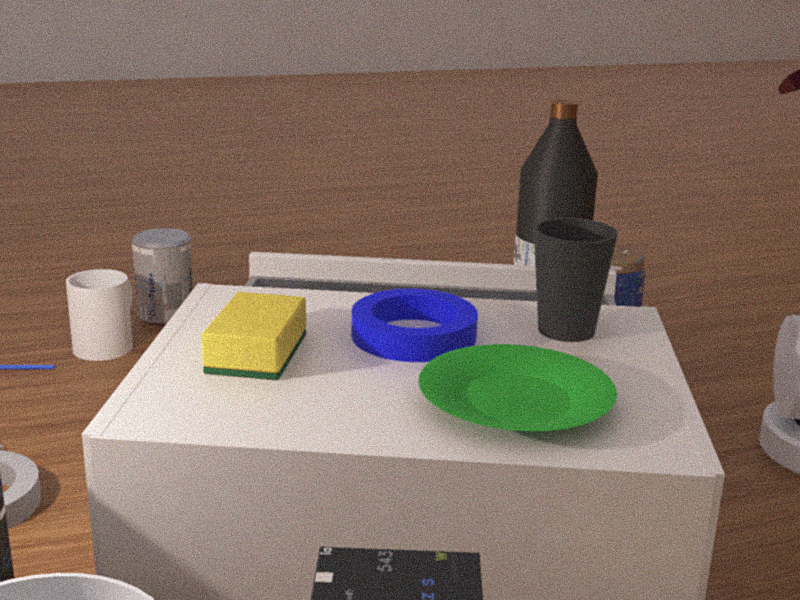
A string stretched from the sponge located at <254, 336> to the cup located at <571, 275> would measure 0.27m.
From the lens, the sponge located at <254, 336> is about 0.80m away.
The distance between the lens and the spot at <48, 302> is 1.38m.
By my estimate, the cup located at <571, 275> is 0.87m from the camera.
Looking at the can located at <161, 273> and the spot at <147, 510>, the one further back is the can located at <161, 273>.
By my estimate, the spot at <723, 197> is 1.97m from the camera.
